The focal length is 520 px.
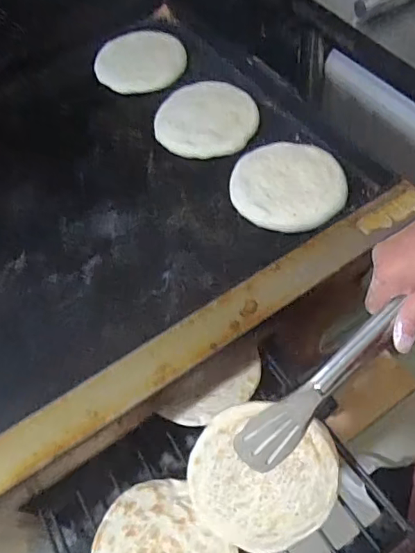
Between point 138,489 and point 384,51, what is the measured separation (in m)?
0.643

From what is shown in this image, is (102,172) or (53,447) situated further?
(102,172)

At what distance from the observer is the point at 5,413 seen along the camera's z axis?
489 millimetres

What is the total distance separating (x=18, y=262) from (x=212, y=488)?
1.011 feet

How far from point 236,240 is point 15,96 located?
0.378 metres

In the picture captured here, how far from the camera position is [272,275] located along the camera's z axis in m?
0.485

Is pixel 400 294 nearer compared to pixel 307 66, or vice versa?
pixel 400 294

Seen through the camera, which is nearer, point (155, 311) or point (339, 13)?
point (155, 311)

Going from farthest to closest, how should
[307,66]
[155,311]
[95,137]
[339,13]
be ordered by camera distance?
[307,66] > [339,13] > [95,137] > [155,311]

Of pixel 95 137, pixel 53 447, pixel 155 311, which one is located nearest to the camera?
pixel 53 447

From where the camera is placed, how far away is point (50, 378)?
50.4cm

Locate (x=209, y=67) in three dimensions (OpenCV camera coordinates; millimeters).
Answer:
(2, -284, 700)

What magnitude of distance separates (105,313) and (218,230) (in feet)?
0.484

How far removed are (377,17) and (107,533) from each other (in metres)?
0.755

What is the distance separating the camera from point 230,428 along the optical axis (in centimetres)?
44.3

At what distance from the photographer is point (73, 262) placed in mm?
559

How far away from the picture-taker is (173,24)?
2.487ft

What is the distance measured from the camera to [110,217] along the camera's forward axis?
0.583 metres

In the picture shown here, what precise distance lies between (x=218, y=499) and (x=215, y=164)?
0.362 meters

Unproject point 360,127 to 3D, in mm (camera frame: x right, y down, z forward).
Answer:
(314, -305, 1050)

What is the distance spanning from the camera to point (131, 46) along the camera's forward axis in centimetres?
72.2

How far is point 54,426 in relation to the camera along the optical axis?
42.9cm

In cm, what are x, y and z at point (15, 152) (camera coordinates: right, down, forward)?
(-23.7, -15.3, 65.0)
